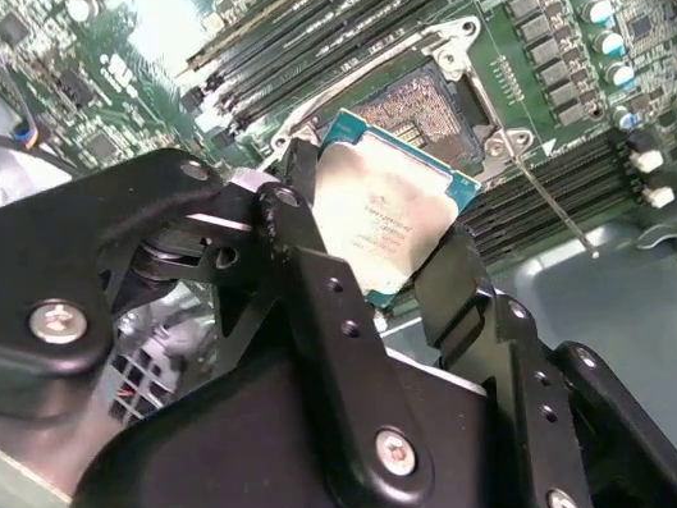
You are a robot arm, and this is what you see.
Operator: Say which is more distant from the camera: the cpu at <394, 197> or the surface at <446, 40>.
Robot: the surface at <446, 40>
Operator: Say which is more distant from the camera: the surface at <127, 375> or the surface at <332, 294>.
Robot: the surface at <127, 375>
Operator: Say which is more distant from the camera: the surface at <572, 237> or the surface at <238, 179>.
Robot: the surface at <572, 237>
